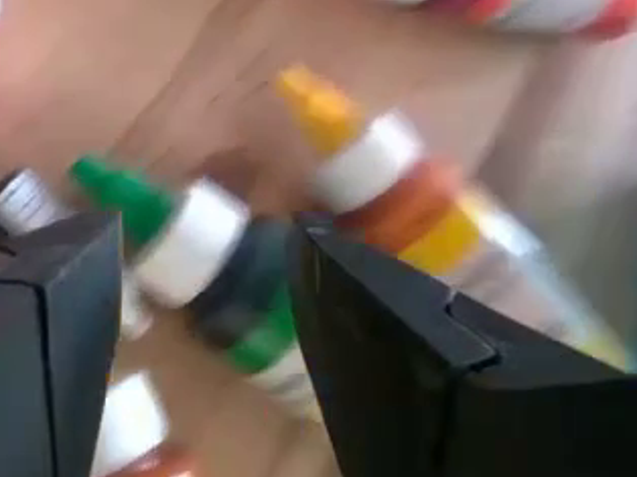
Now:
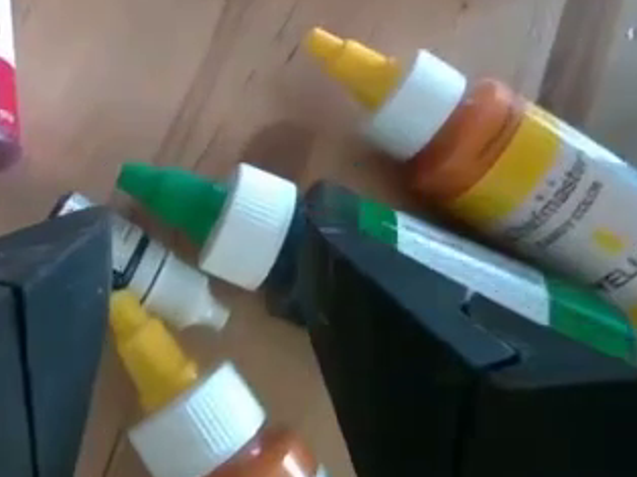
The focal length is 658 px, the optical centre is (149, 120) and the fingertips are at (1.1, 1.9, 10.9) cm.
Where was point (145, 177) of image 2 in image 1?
[99, 170]
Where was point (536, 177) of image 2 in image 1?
[455, 258]
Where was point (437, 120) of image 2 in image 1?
[377, 185]
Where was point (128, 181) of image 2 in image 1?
[83, 171]
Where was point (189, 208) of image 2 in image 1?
[135, 211]
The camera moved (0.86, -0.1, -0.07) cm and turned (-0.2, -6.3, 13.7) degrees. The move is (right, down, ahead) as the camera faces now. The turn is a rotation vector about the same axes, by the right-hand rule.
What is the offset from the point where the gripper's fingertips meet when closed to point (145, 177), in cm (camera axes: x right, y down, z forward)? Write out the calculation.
In image 1: (99, 170)
Lens distortion: small
Without the rotation = (99, 170) rotated by (0.2, 6.3, -13.7) degrees = (184, 169)
Parallax in x = 184 - 145 = 39 px
Pixels from centre = 184 - 149 = 35 px
Depth = (focal length * move right - pixels from centre * move ahead) / parallax = (658 * 0.86 - 35 * (-0.07)) / 39 = (565.88 - (-2.45)) / 39 = 568.33 / 39 = 14.6 cm
Right of the camera = (x - centre x) * depth / focal length = (145 - 149) * 14.6 / 658 = -0.1 cm
Down from the camera = (y - centre y) * depth / focal length = (177 - 120) * 14.6 / 658 = 1.3 cm
Offset = (right, down, depth) - fingertips = (-0.1, 1.3, 14.6) - (1.1, 1.9, 10.9) = (-1.2, -0.6, 3.7) cm
Is that point where the fingertips would close? no
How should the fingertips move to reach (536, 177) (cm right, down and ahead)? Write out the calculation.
In image 1: (455, 258)
Lens distortion: small
Without the rotation = (455, 258) rotated by (0.2, 6.3, -13.7) degrees = (573, 174)
Parallax in x = 573 - 536 = 37 px
Pixels from centre = 573 - 149 = 424 px
Depth = (focal length * move right - pixels from centre * move ahead) / parallax = (658 * 0.86 - 424 * (-0.07)) / 37 = (565.88 - (-29.68)) / 37 = 595.56 / 37 = 16.1 cm
Right of the camera = (x - centre x) * depth / focal length = (536 - 149) * 16.1 / 658 = 9.5 cm
Down from the camera = (y - centre y) * depth / focal length = (177 - 120) * 16.1 / 658 = 1.4 cm
Offset = (right, down, depth) - fingertips = (9.5, 1.4, 16.1) - (1.1, 1.9, 10.9) = (8.4, -0.5, 5.2) cm
Is that point where the fingertips would close? no
